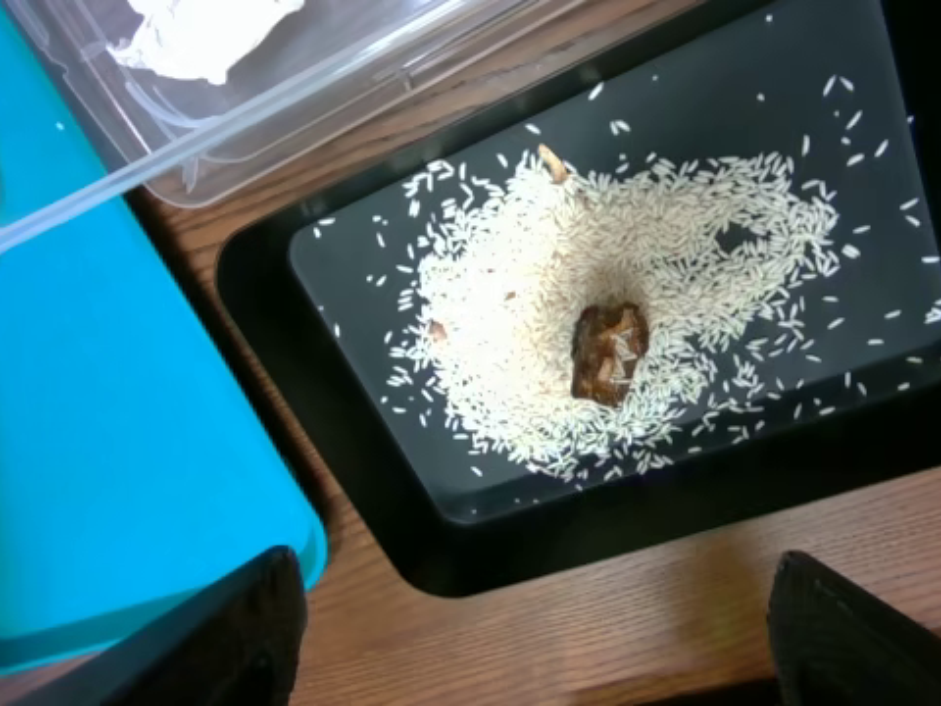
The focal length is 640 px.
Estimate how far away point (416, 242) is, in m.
0.267
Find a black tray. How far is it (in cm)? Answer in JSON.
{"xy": [475, 532], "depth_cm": 32.3}
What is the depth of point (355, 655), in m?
0.375
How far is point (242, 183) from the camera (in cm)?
26.5
